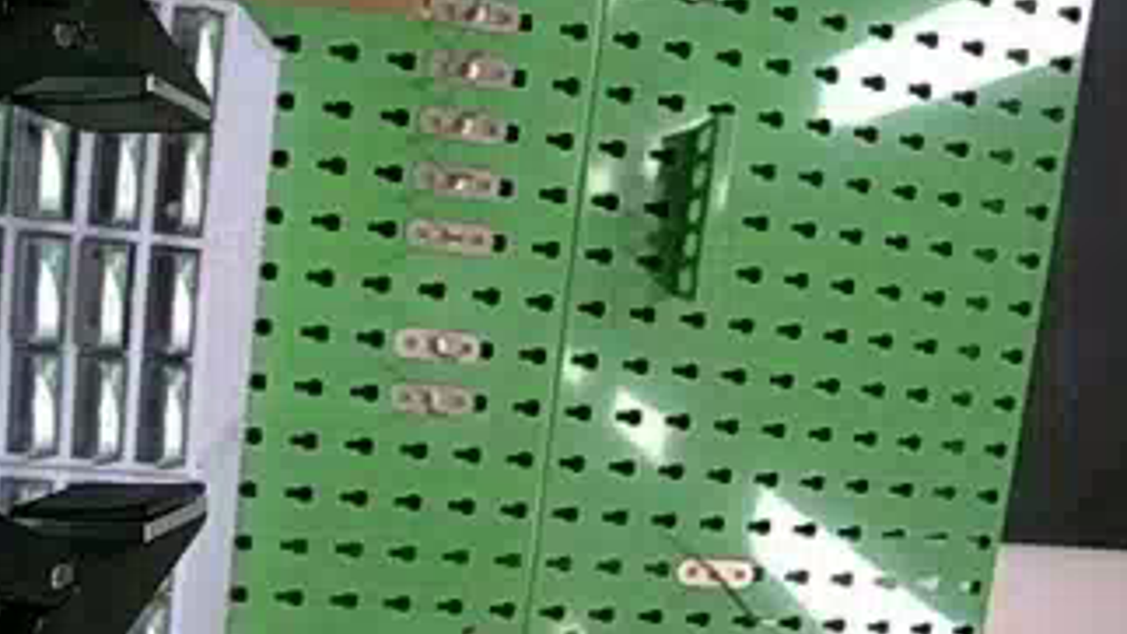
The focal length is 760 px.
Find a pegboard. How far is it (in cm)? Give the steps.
Position in the image: (463, 513)
Endpoints: (264, 278), (1033, 318)
Span in the image = √((1033 - 264)² + (318 - 278)²) = 770 px
Actual span ≈ 78.3 cm
Depth = focal length × actual span / span in the image = 760 × 78.3 / 770 = 77.3 cm
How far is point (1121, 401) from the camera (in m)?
0.957
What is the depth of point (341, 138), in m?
0.691
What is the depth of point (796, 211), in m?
0.753
